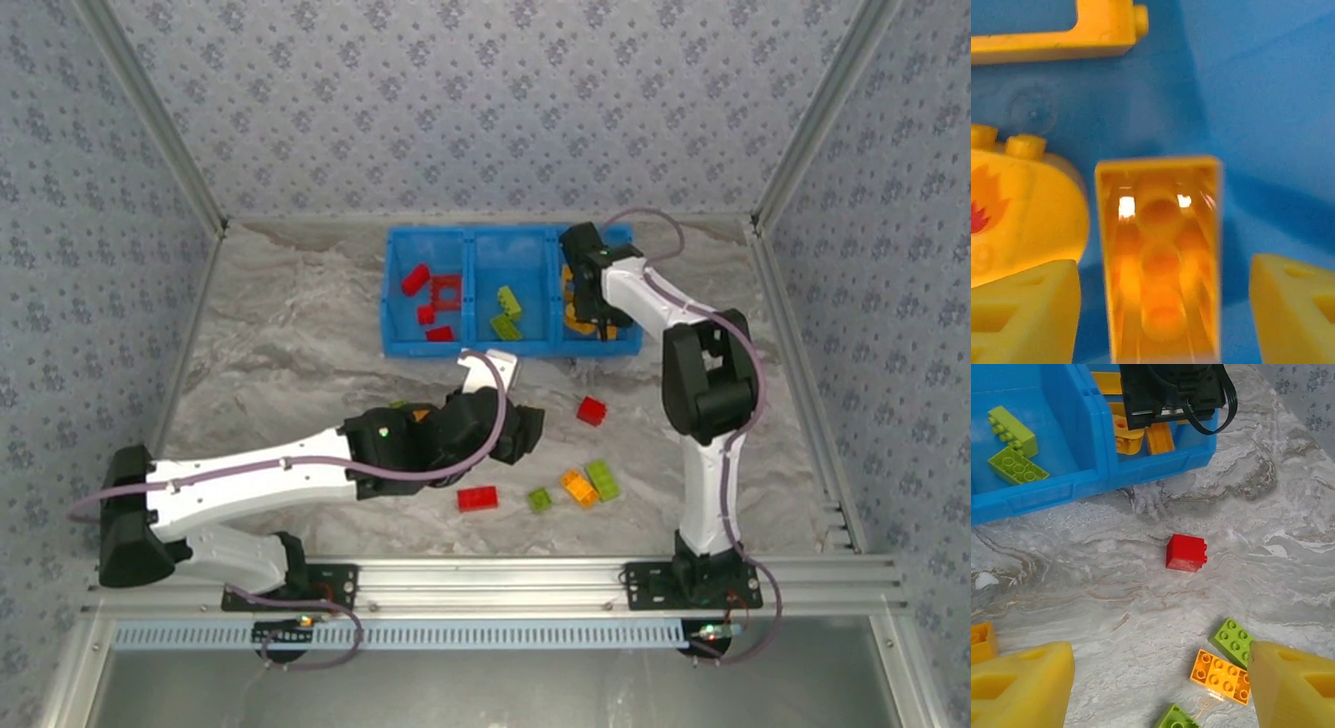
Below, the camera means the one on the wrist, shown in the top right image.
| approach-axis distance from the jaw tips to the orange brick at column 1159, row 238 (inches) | 0.9 |
